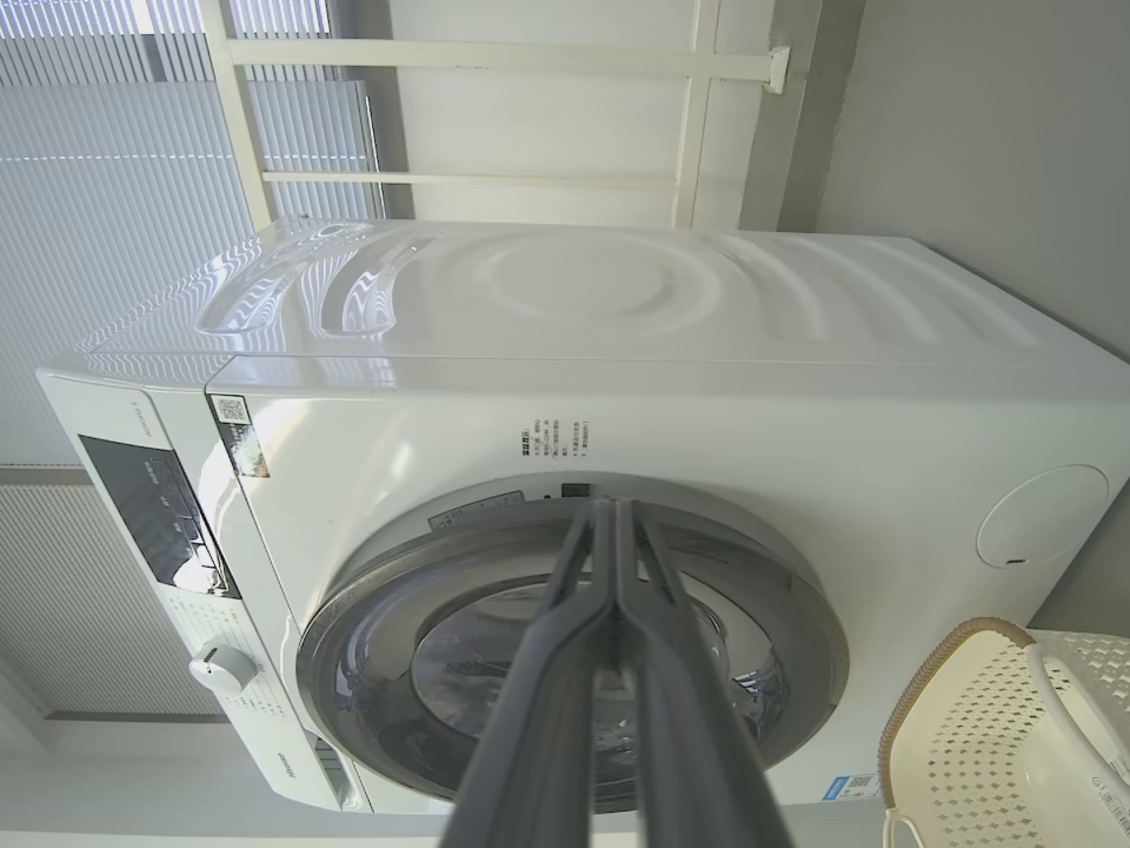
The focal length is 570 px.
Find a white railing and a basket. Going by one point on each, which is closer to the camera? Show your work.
White railing: pixel (698, 63), depth ≈ 88.3 cm
Basket: pixel (986, 755), depth ≈ 52.1 cm
Compare the depths: 52.1 < 88.3
Closer: basket
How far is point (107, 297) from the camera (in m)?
1.07
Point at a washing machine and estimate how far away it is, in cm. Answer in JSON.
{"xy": [353, 419], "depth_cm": 35.3}
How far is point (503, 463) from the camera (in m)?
0.37
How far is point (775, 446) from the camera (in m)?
0.37
